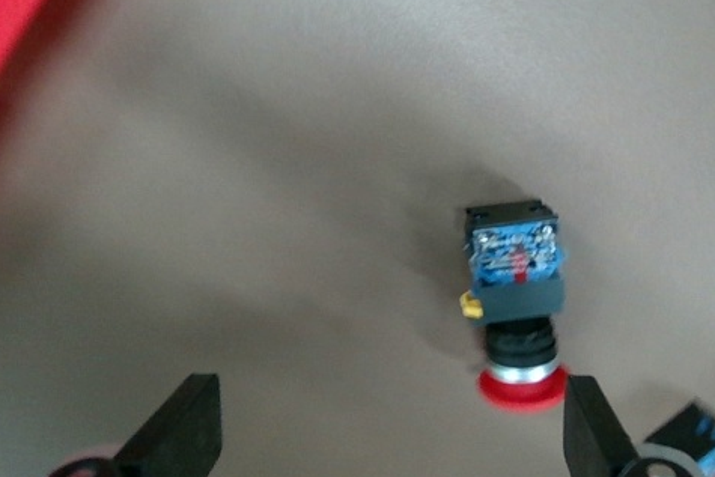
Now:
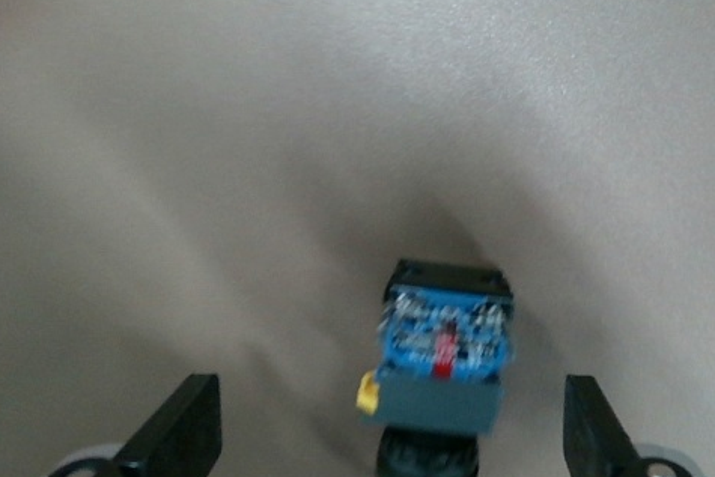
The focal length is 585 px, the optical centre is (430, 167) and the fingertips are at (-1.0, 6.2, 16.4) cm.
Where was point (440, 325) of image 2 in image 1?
[513, 248]
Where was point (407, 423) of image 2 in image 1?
[503, 318]
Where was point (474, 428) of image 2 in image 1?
[549, 310]
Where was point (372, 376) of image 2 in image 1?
[470, 294]
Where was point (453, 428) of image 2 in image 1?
[535, 313]
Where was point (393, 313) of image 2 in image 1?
[480, 249]
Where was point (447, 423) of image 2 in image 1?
[530, 312]
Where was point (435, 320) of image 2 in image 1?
[508, 245]
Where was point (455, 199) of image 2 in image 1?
[496, 157]
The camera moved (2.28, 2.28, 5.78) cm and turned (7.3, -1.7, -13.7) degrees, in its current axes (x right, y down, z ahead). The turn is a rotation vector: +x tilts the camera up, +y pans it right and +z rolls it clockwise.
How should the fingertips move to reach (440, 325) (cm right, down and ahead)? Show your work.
In image 1: (513, 248)
Lens distortion: small
With the camera's turn undone = (513, 248) rotated by (-7.3, 1.7, 13.7) degrees = (502, 346)
Parallax in x = 502 - 440 = 62 px
Pixels from centre = 502 - 430 = 72 px
Depth = (focal length * move right - pixels from centre * move ahead) / parallax = (585 * 2.28 - 72 * 5.78) / 62 = (1333.8 - 416.16) / 62 = 917.64 / 62 = 14.8 cm
Right of the camera = (x - centre x) * depth / focal length = (440 - 430) * 14.8 / 585 = 0.3 cm
Down from the camera = (y - centre y) * depth / focal length = (325 - 167) * 14.8 / 585 = 4.0 cm
From the fingertips = (right, down, depth) - fingertips = (0.3, 4.0, 14.8) - (-1.0, 6.2, 16.4) = (1.3, -2.2, -1.6) cm
Between the fingers? no
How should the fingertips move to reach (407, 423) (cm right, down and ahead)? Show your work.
In image 1: (503, 318)
Lens distortion: small
With the camera's turn undone = (503, 318) rotated by (-7.3, 1.7, 13.7) degrees = (475, 417)
Parallax in x = 475 - 407 = 68 px
Pixels from centre = 475 - 430 = 45 px
Depth = (focal length * move right - pixels from centre * move ahead) / parallax = (585 * 2.28 - 45 * 5.78) / 68 = (1333.8 - 260.1) / 68 = 1073.7 / 68 = 15.8 cm
Right of the camera = (x - centre x) * depth / focal length = (407 - 430) * 15.8 / 585 = -0.6 cm
Down from the camera = (y - centre y) * depth / focal length = (423 - 167) * 15.8 / 585 = 6.9 cm
From the fingertips = (right, down, depth) - fingertips = (-0.6, 6.9, 15.8) - (-1.0, 6.2, 16.4) = (0.4, 0.7, -0.6) cm
Between the fingers? yes
